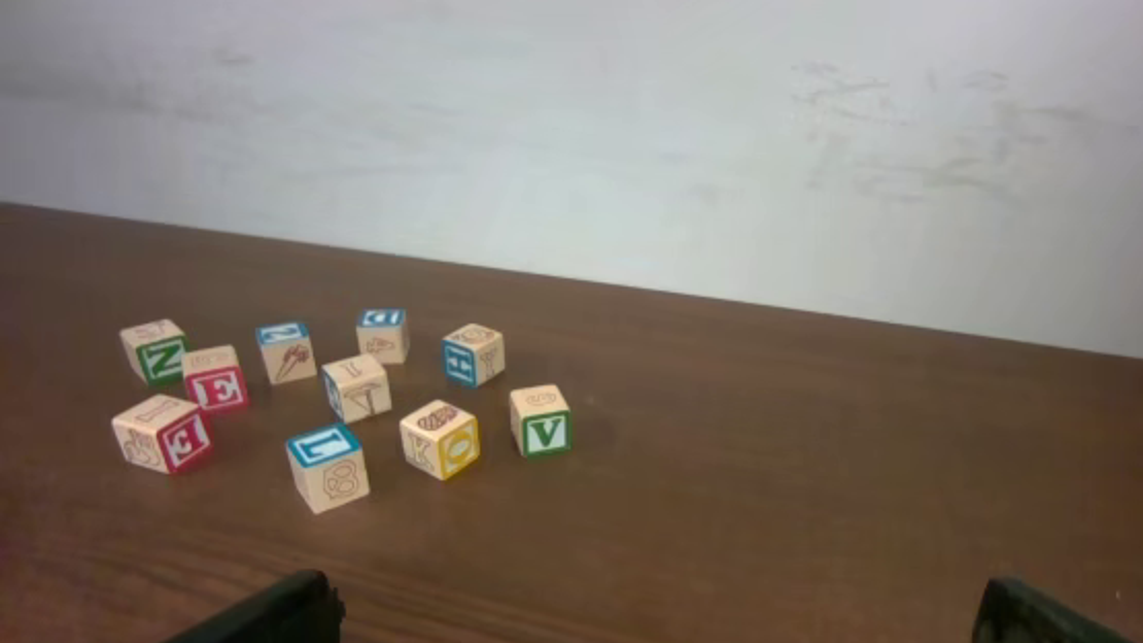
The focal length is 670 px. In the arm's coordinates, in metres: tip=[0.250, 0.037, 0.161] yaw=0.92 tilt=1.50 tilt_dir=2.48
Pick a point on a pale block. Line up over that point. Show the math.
Pale block: pixel (326, 458)
Going straight down, the gripper lands: below the image
Offset right in the image ≈ -0.161 m
Offset up in the image ≈ 0.209 m
Image right, in the arm's axes = (cos(yaw), sin(yaw)) = (cos(0.92), sin(0.92)) = (0.606, 0.796)
Image up, in the arm's axes = (-sin(yaw), cos(yaw)) = (-0.796, 0.606)
Move = offset right × image right + offset up × image up = -0.161 × (0.606, 0.796) + 0.209 × (-0.796, 0.606) = (-0.264, -0.002) m
Goal = tip + move = (0.250, 0.037) + (-0.264, -0.002) = (-0.014, 0.035) m
Length of the move = √((-0.264)² + (-0.002)²) = 0.264 m
Lined up already (within 0.02 m)? 0.264 ≥ 0.02, so no
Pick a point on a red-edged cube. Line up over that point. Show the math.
Red-edged cube: pixel (213, 374)
Going straight down, the gripper lands: below the image
Offset right in the image ≈ -0.267 m
Offset up in the image ≈ 0.291 m
Image right, in the arm's axes = (cos(yaw), sin(yaw)) = (cos(0.92), sin(0.92)) = (0.606, 0.796)
Image up, in the arm's axes = (-sin(yaw), cos(yaw)) = (-0.796, 0.606)
Move = offset right × image right + offset up × image up = -0.267 × (0.606, 0.796) + 0.291 × (-0.796, 0.606) = (-0.393, -0.036) m
Goal = tip + move = (0.250, 0.037) + (-0.393, -0.036) = (-0.143, 0.001) m
Length of the move = √((-0.393)² + (-0.036)²) = 0.395 m
Lined up already (within 0.02 m)? 0.395 ≥ 0.02, so no
